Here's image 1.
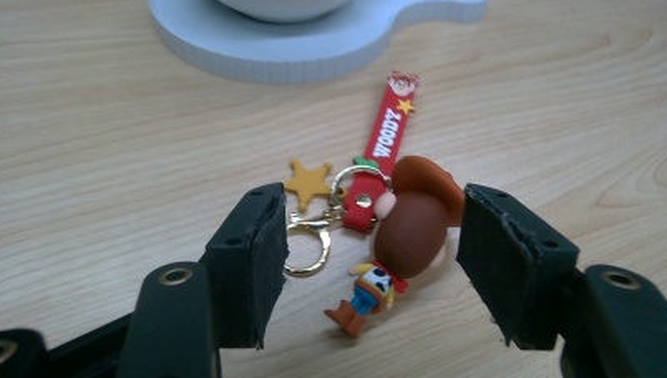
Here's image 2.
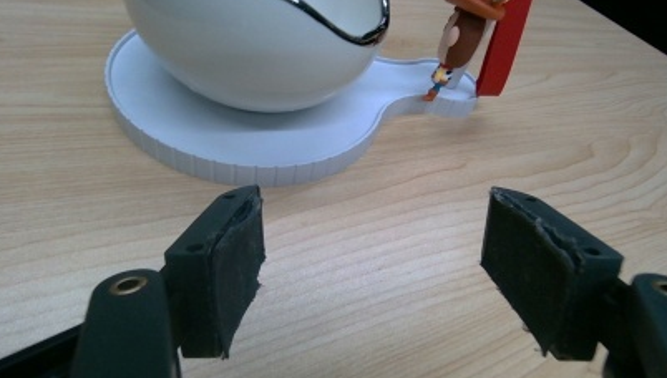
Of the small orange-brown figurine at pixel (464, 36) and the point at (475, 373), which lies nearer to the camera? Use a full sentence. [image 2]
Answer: Weighing the small orange-brown figurine at pixel (464, 36) against the point at (475, 373) for camera distance, the nearer is the point at (475, 373).
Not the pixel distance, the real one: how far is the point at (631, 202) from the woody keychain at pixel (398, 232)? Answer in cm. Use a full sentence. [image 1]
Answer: distance from the point at (631, 202) to the woody keychain at pixel (398, 232) is roughly 14 cm
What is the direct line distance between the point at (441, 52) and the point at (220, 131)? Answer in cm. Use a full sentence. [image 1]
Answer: In the real scene, the point at (441, 52) and the point at (220, 131) are separated by 17 cm, point to point.
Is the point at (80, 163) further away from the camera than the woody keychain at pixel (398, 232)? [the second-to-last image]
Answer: yes
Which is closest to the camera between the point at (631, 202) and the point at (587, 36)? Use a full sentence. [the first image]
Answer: Comparing the point at (631, 202) and the point at (587, 36), the smaller distance from the camera belongs to the point at (631, 202).
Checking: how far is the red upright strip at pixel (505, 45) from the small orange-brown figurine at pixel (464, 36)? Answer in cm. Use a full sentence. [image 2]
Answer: The straight-line distance between the red upright strip at pixel (505, 45) and the small orange-brown figurine at pixel (464, 36) is 4 cm.
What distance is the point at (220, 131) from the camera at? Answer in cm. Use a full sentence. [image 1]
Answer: From where the picture was taken, the point at (220, 131) is about 19 cm away.
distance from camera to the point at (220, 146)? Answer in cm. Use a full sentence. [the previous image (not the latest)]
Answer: The camera sees the point at (220, 146) at a depth of 18 cm.
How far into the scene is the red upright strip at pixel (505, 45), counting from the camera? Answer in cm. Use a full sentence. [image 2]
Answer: The red upright strip at pixel (505, 45) appears at a camera distance of 24 cm.
